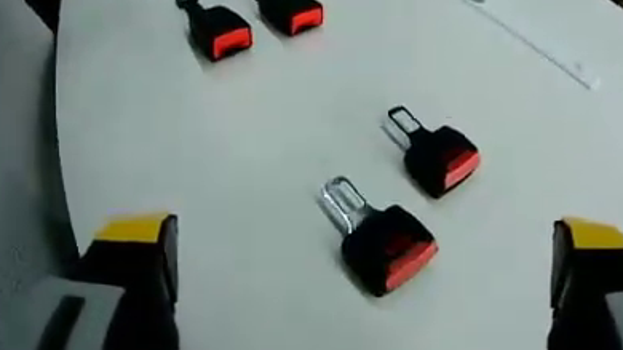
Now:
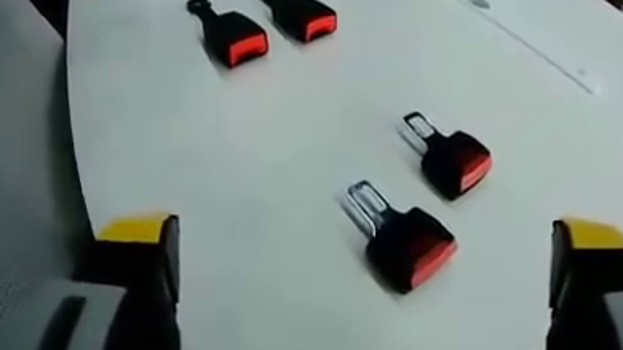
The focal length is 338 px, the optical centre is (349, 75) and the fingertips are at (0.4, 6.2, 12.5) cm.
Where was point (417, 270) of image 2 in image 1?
[393, 272]
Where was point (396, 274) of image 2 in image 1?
[372, 275]
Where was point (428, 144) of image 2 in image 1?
[412, 139]
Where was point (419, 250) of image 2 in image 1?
[396, 250]
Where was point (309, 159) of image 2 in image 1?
[288, 153]
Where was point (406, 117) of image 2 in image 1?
[390, 111]
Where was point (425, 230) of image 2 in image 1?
[404, 230]
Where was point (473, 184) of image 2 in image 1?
[459, 181]
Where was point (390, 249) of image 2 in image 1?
[365, 248]
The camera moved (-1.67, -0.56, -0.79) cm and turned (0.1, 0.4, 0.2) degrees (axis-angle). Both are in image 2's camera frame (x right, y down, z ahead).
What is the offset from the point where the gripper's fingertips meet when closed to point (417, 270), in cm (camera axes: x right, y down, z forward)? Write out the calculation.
Same point in image 1: (393, 272)
Lens distortion: too large to triangulate
Estimated depth ≈ 18.1 cm
Right of the camera ≈ 4.2 cm
Down from the camera ≈ 12.1 cm
Offset = (right, down, depth) - fingertips = (4.2, 12.1, 18.1) - (0.4, 6.2, 12.5) = (3.8, 5.9, 5.6) cm
Between the fingers? no
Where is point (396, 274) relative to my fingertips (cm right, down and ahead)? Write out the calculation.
Same point in image 1: (372, 275)
Lens distortion: too large to triangulate
Estimated depth ≈ 18.4 cm
Right of the camera ≈ 2.9 cm
Down from the camera ≈ 12.5 cm
Offset = (right, down, depth) - fingertips = (2.9, 12.5, 18.4) - (0.4, 6.2, 12.5) = (2.5, 6.3, 5.9) cm
Between the fingers? no
